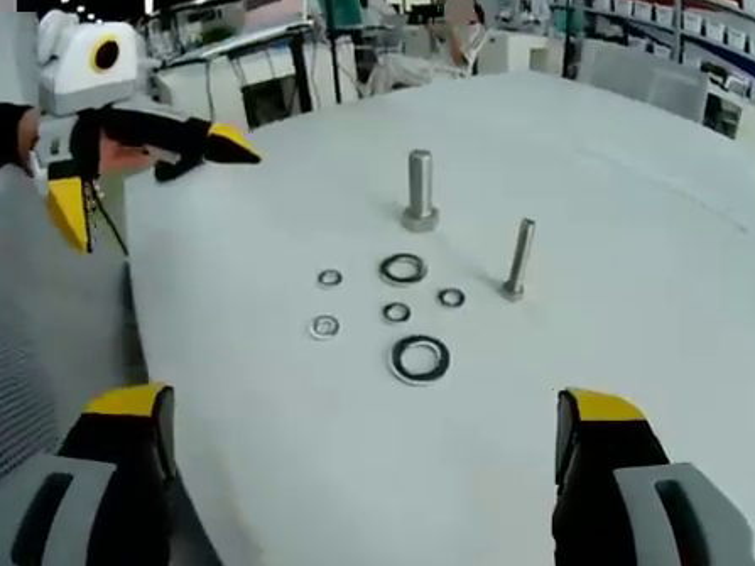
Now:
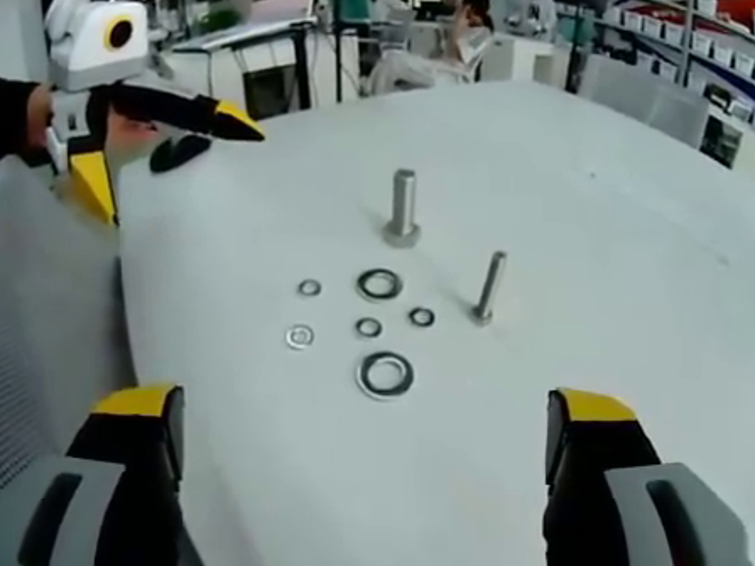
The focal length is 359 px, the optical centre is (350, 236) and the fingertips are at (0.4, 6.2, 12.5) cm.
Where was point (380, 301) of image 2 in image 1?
[406, 285]
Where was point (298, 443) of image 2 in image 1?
[329, 436]
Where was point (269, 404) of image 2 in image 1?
[295, 398]
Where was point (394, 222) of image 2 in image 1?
[412, 206]
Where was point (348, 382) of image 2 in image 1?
[380, 369]
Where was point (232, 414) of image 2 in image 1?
[255, 411]
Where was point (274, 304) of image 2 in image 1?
[294, 298]
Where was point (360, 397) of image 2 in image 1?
[394, 383]
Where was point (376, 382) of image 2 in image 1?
[410, 367]
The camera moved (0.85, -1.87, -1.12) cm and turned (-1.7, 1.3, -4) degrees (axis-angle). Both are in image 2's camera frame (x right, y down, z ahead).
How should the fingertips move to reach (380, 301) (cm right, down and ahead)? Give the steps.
Same point in image 1: (406, 285)
Lens distortion: small
Corrected for the turn = (406, 285) rotated by (1.7, -1.3, 4) degrees = (394, 278)
Shift in y = 278 - 301 = -23 px
Pixels from centre = 278 - 236 = 42 px
Depth = (focal length * move down - pixels from centre * move ahead) / shift = (359 * (-1.87) - 42 * (-1.12)) / (-23) = (-671.33 - (-47.04)) / (-23) = -624.29 / (-23) = 27.1 cm
Right of the camera = (x - centre x) * depth / focal length = (380 - 350) * 27.1 / 359 = 2.3 cm
Down from the camera = (y - centre y) * depth / focal length = (301 - 236) * 27.1 / 359 = 4.9 cm
From the fingertips = (right, down, depth) - fingertips = (2.3, 4.9, 27.1) - (0.4, 6.2, 12.5) = (1.9, -1.3, 14.6) cm
Between the fingers? no
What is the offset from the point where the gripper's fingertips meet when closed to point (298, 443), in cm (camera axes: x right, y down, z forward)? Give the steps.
Same point in image 1: (329, 436)
Lens distortion: too large to triangulate
Depth by eye ~ 17.6 cm
Right of the camera ~ -2.9 cm
Down from the camera ~ 11.6 cm
From the fingertips = (right, down, depth) - fingertips = (-2.9, 11.6, 17.6) - (0.4, 6.2, 12.5) = (-3.3, 5.4, 5.1) cm
Between the fingers? no
